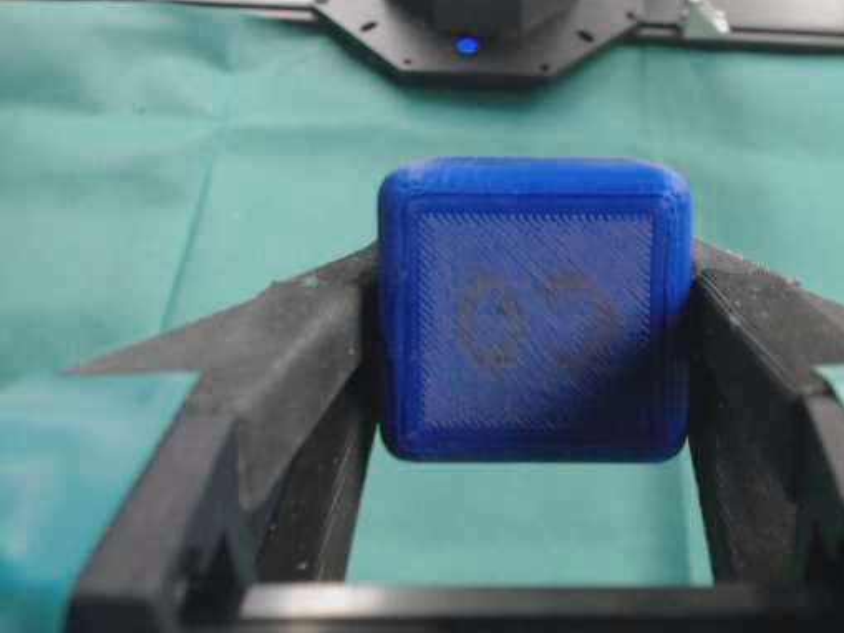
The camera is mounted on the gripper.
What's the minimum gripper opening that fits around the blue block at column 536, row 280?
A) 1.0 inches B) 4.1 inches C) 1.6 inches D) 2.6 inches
C
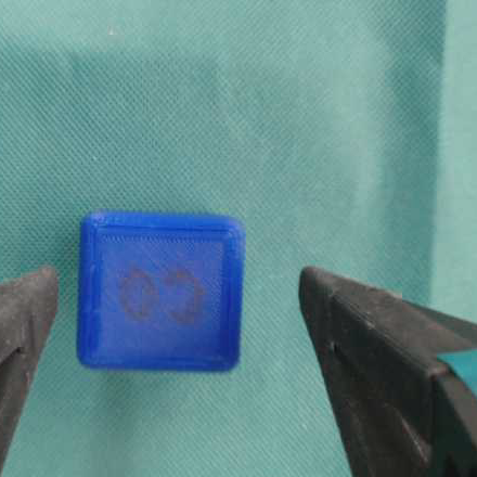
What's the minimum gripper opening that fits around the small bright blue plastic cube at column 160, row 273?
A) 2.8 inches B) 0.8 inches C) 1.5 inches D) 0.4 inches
C
